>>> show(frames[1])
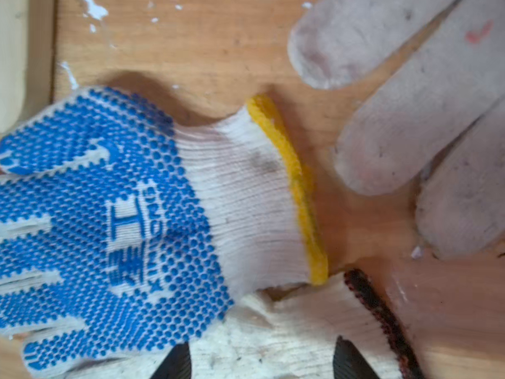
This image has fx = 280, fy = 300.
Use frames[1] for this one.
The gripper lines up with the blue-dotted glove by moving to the left.
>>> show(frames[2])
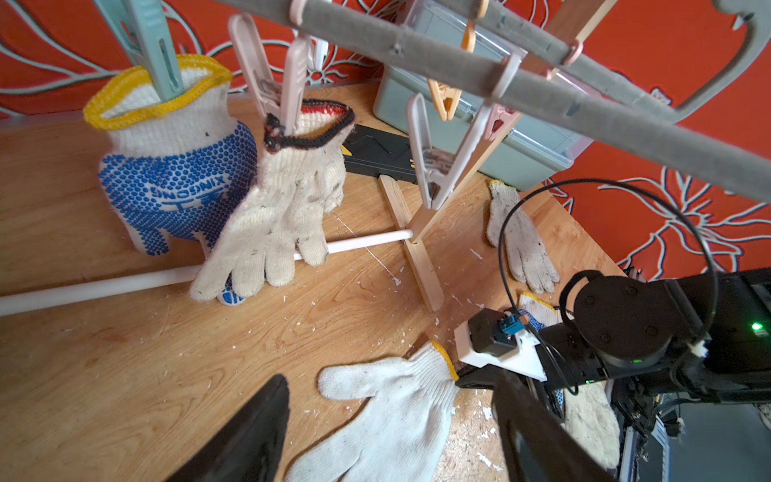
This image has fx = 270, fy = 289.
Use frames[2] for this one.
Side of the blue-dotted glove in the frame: left.
